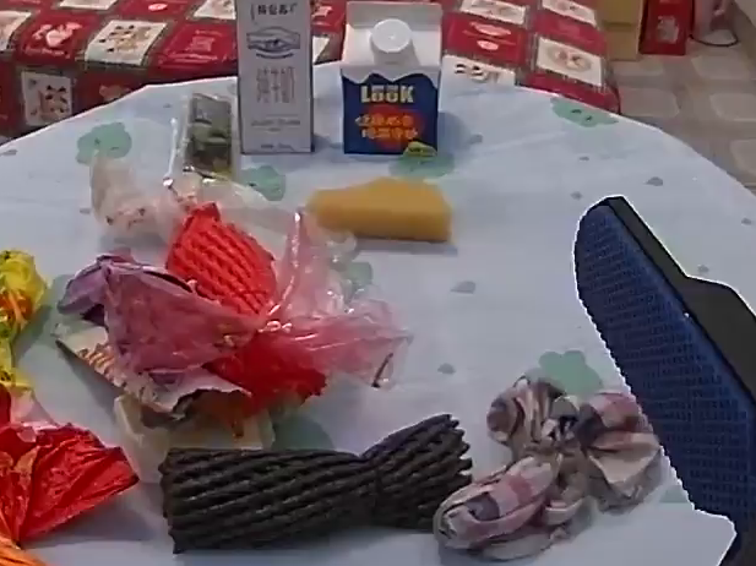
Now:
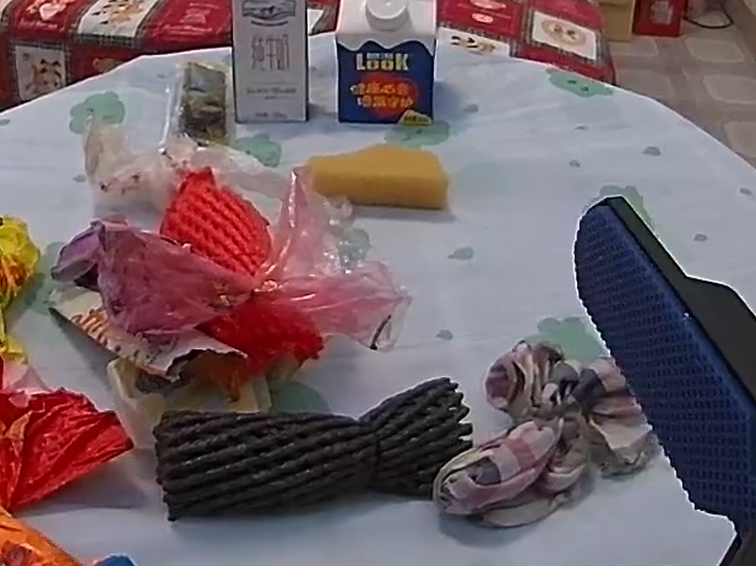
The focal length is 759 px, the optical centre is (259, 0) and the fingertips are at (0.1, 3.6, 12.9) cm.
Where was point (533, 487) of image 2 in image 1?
[532, 522]
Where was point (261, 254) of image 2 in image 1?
[265, 292]
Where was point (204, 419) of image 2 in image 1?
[208, 456]
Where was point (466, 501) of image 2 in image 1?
[465, 536]
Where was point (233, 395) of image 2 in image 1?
[237, 431]
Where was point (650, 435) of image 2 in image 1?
[648, 459]
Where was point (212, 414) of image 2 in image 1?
[216, 451]
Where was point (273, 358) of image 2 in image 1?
[277, 395]
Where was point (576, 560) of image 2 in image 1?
out of view
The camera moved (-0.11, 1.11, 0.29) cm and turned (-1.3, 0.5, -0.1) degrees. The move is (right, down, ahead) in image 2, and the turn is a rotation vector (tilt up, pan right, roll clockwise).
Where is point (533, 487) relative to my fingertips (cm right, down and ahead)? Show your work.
In image 1: (532, 522)
Lens distortion: too large to triangulate
Depth by eye: about 23.4 cm
Right of the camera: about 10.6 cm
Down from the camera: about 18.8 cm
Offset = (right, down, depth) - fingertips = (10.6, 18.8, 23.4) - (0.1, 3.6, 12.9) = (10.5, 15.2, 10.5) cm
If I closed now, would that point be between the fingertips? no
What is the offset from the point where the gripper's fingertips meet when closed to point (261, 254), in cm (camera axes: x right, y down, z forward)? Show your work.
In image 1: (265, 292)
Lens distortion: too large to triangulate
Depth by eye: about 32.5 cm
Right of the camera: about 0.1 cm
Down from the camera: about 11.3 cm
Offset = (right, down, depth) - fingertips = (0.1, 11.3, 32.5) - (0.1, 3.6, 12.9) = (0.0, 7.7, 19.6) cm
If I closed now, would that point be between the fingertips? no
